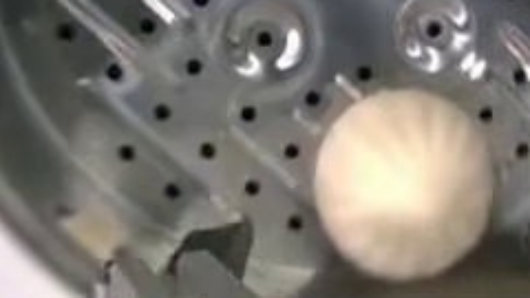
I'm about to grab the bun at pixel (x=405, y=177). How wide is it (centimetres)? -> 7.2 centimetres.
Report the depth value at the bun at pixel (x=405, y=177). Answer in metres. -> 0.274 metres.
